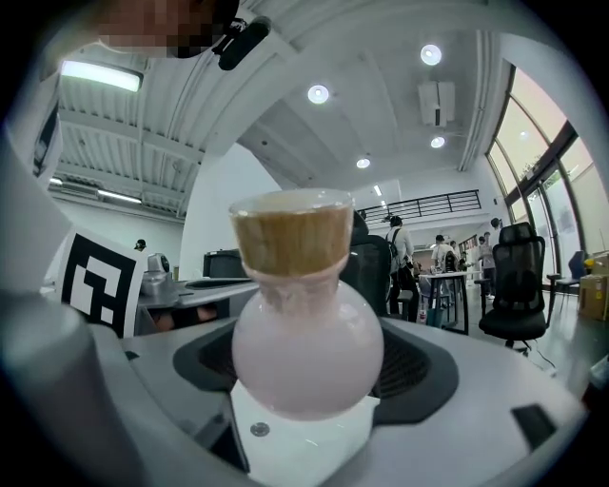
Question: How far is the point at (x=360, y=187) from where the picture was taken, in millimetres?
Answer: Its depth is about 6091 mm.

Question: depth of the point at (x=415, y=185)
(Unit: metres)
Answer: Roughly 4.894 m from the viewpoint.

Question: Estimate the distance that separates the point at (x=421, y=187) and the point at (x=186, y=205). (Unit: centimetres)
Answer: About 799.8 cm apart.

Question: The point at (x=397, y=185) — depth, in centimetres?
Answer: Approximately 533.8 cm.

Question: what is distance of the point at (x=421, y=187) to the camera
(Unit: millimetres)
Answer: It's 4773 mm away.

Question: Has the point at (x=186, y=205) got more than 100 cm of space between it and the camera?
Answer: yep

